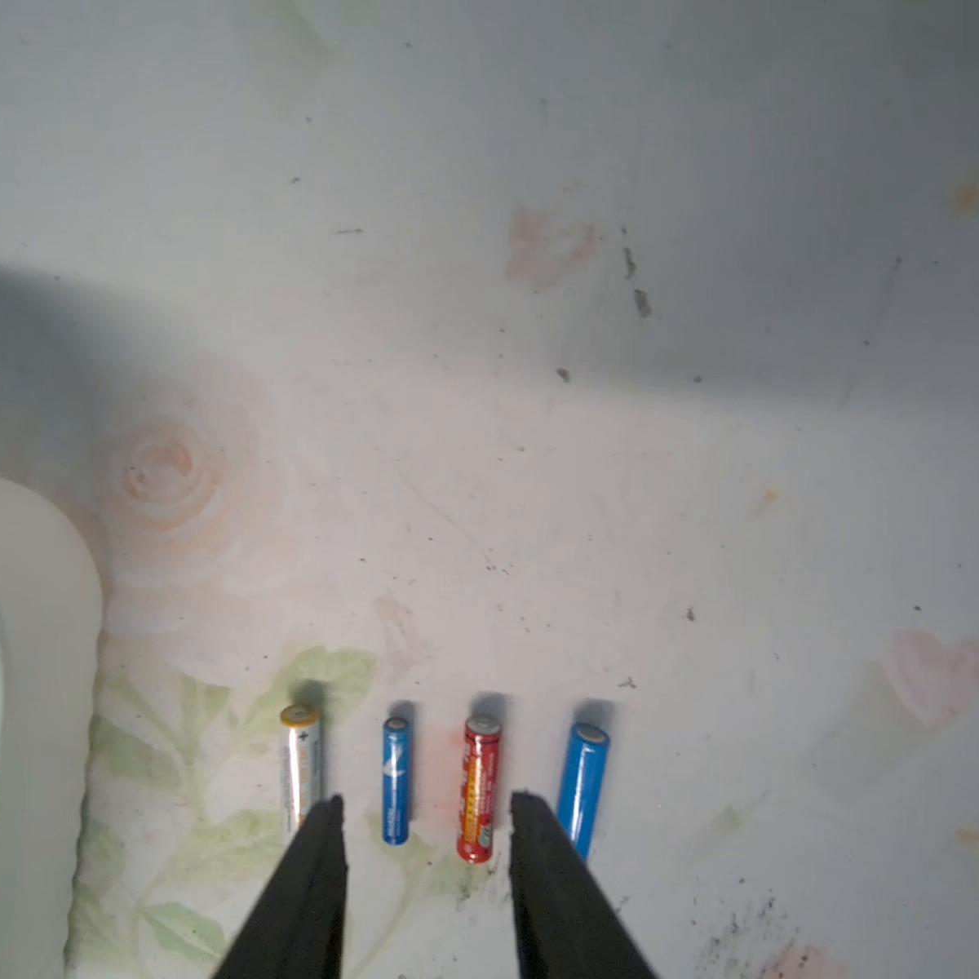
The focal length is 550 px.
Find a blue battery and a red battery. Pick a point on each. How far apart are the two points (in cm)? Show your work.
Blue battery: pixel (398, 728), depth ≈ 20.1 cm
Red battery: pixel (480, 759), depth ≈ 19.7 cm
Gap in the image plane ≈ 3.1 cm
Depth gap = 20.1 - 19.7 = 0.4 cm
Total distance = √(gap in the image plane² + depth gap²) = √(3.1² + 0.4²) = 3.1 cm
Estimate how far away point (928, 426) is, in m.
0.184
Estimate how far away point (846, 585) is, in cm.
19.3
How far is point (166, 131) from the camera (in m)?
0.183
